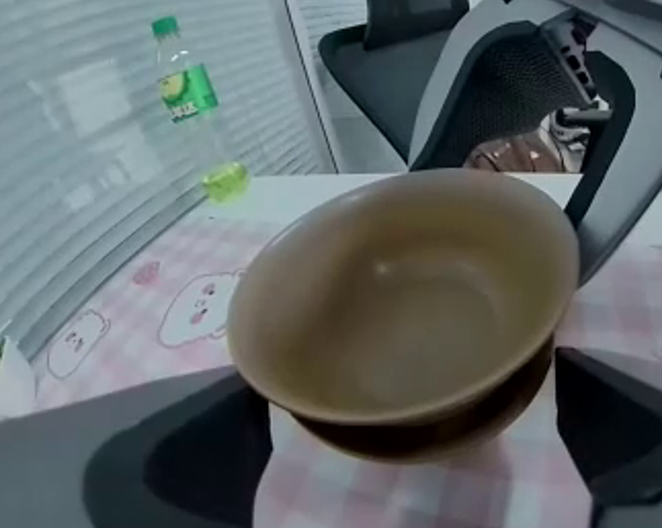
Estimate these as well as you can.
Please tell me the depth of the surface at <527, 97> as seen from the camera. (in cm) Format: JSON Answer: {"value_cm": 12.3}
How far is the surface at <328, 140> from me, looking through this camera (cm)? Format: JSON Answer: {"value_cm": 68.6}
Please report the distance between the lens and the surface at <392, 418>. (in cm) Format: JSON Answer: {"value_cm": 8.0}
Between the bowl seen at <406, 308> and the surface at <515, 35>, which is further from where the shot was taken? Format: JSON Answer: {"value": "bowl seen at <406, 308>"}
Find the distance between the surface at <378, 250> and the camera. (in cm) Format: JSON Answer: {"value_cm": 15.1}
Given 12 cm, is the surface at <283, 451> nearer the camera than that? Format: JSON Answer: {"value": false}
